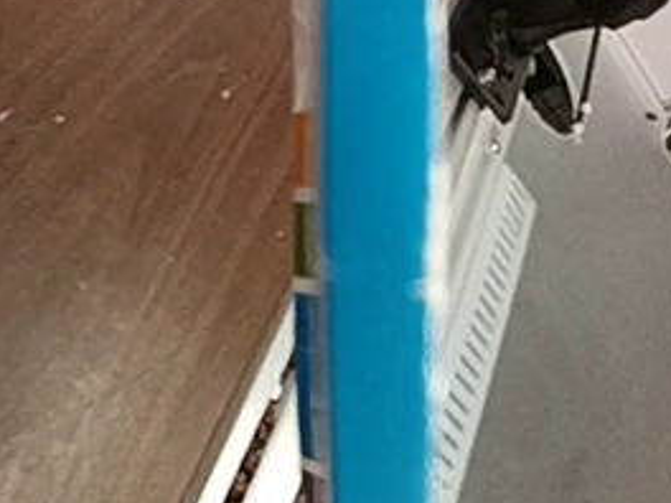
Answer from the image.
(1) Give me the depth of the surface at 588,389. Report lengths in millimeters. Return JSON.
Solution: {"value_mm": 527}
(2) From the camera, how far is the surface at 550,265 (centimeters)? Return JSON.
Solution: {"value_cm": 53.7}
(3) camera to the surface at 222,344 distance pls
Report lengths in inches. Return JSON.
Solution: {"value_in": 13.0}
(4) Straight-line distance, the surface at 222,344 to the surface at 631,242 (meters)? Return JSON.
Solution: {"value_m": 0.427}
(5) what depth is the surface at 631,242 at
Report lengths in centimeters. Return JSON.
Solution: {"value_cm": 65.2}
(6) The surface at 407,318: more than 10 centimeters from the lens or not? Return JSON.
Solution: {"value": false}
